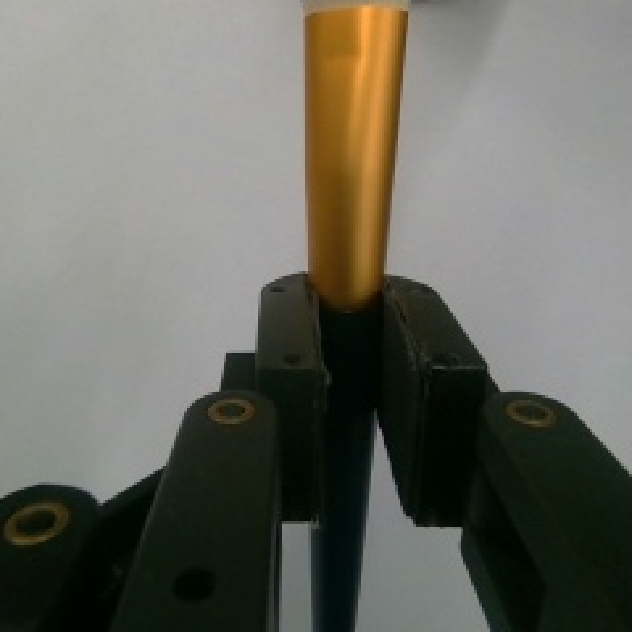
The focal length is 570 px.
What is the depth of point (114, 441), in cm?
18.1
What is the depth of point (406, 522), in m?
0.19
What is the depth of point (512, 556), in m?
0.07
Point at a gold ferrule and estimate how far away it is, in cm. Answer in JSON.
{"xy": [359, 32], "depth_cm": 7.7}
